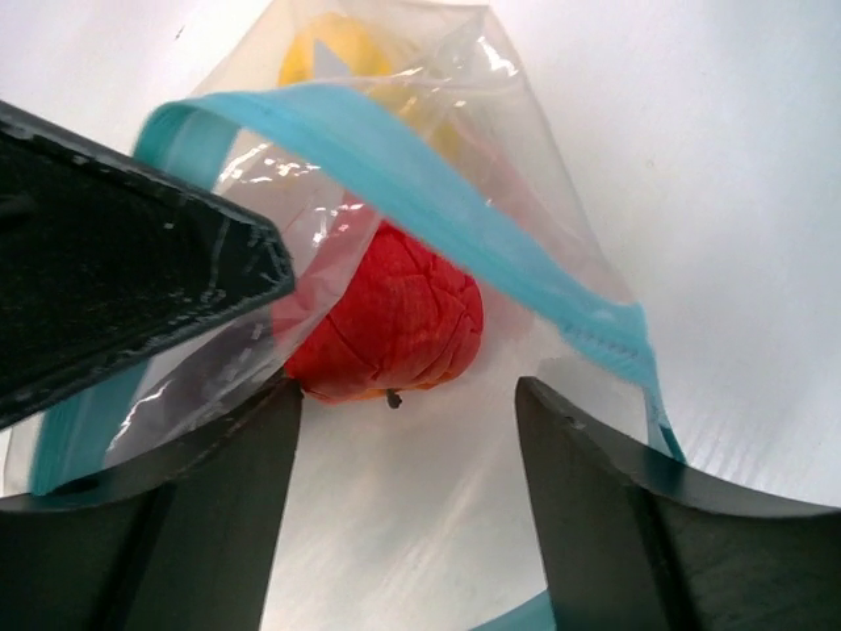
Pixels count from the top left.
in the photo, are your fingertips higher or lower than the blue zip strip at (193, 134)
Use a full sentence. The fingertips are lower in the photo.
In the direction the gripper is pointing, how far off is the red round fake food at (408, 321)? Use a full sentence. In the pointing direction, the distance still to close between the jaws and the red round fake food at (408, 321) is 8 millimeters.
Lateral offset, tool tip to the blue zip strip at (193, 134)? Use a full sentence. Lining my fingers up with the blue zip strip at (193, 134) takes a sideways move of 31 millimeters left.
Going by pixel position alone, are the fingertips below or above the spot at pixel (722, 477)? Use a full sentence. In the photo, the fingertips are above the spot at pixel (722, 477).
